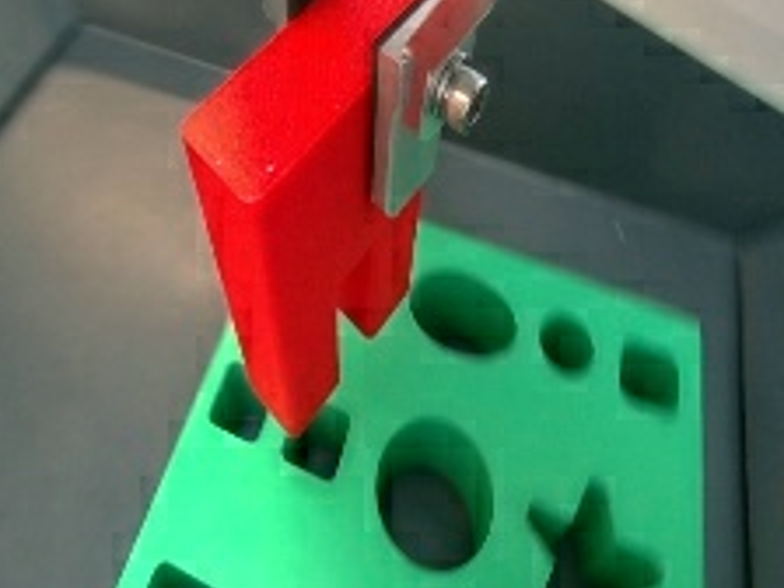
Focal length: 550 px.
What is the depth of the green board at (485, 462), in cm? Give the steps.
Physical size ≈ 24.3 cm
Endpoints: (173, 462), (701, 462)
Size in pixels = 701 - 173 = 528 px
Distance from the camera = focal length × physical size / size in pixels = 550 × 24.3 / 528 = 25.3 cm
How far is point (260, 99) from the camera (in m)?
0.12
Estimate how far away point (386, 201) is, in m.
0.13
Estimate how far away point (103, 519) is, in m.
0.29
